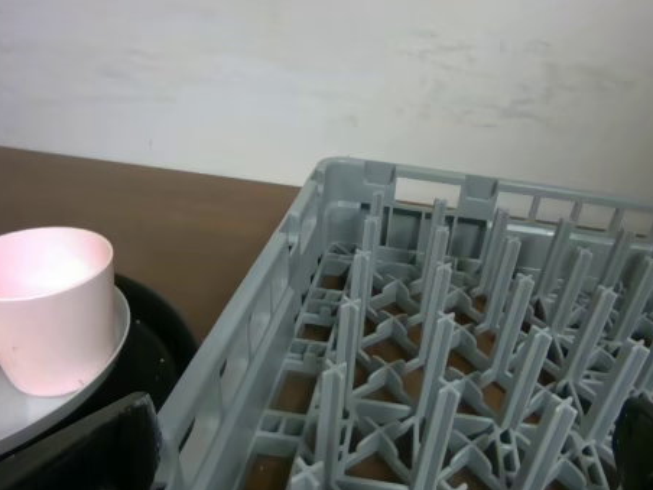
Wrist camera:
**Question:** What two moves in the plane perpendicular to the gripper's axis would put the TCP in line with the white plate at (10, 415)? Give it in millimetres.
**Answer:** 218 millimetres to the left, 132 millimetres down

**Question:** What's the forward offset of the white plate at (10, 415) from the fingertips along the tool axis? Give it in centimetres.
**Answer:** 13.4 centimetres

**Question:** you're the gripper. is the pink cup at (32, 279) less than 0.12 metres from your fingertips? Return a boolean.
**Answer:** false

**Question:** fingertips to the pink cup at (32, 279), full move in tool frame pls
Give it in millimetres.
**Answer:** 216 millimetres to the left, 66 millimetres down, 179 millimetres forward

